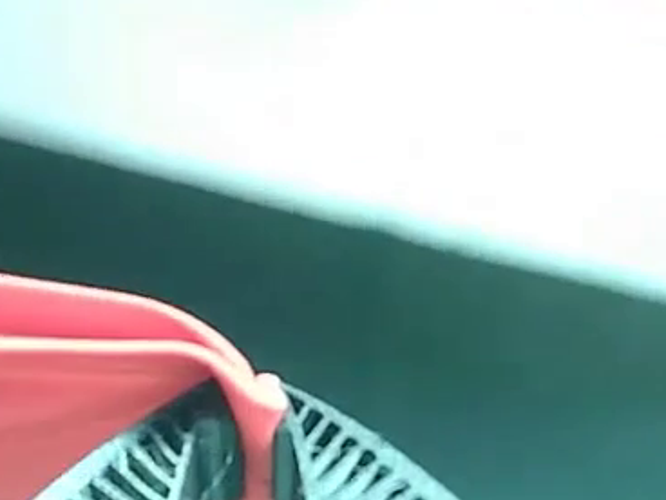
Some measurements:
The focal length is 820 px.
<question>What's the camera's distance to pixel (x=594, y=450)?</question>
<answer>46.1 centimeters</answer>
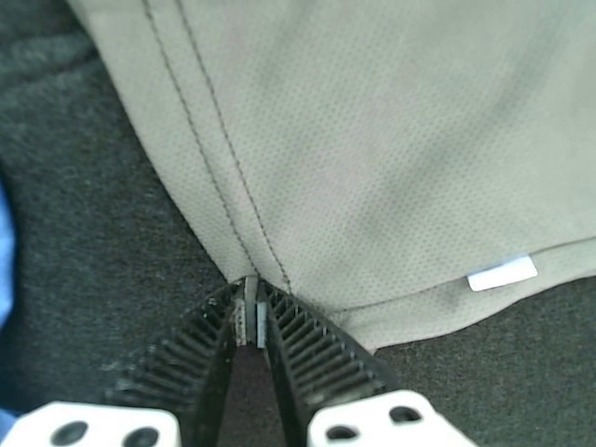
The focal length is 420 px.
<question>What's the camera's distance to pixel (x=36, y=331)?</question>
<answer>15.4 centimeters</answer>
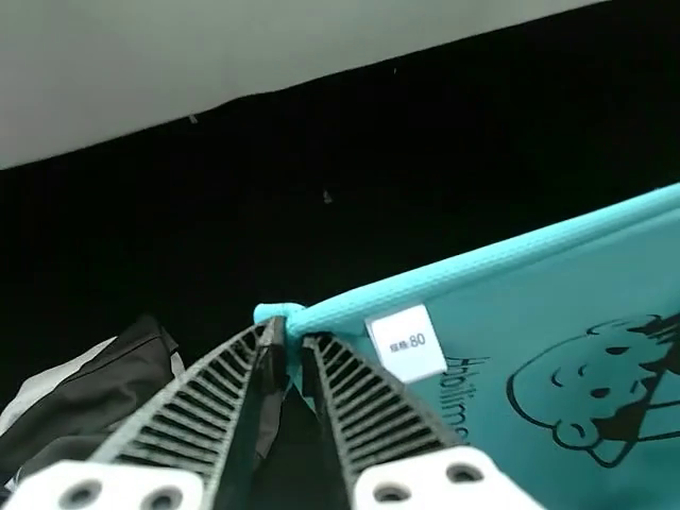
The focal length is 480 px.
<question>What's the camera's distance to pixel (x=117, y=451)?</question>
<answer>8.0 centimeters</answer>
